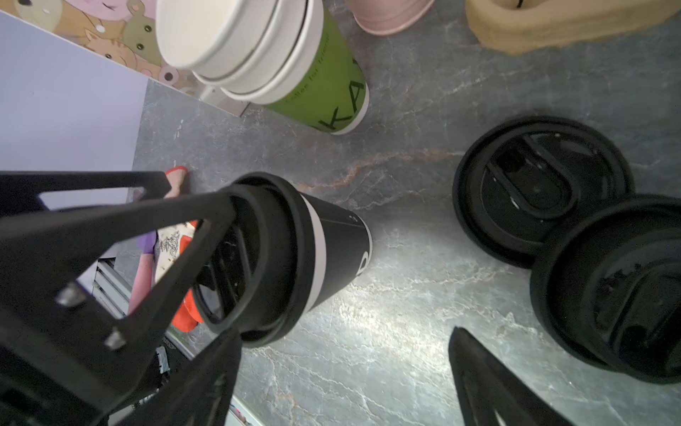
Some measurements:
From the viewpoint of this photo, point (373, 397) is 8.1 inches away.
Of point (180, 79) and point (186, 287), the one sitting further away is point (180, 79).
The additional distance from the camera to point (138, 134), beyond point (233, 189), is 14.1 inches.
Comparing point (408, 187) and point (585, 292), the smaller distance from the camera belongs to point (585, 292).
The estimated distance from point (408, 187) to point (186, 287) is 6.6 inches.
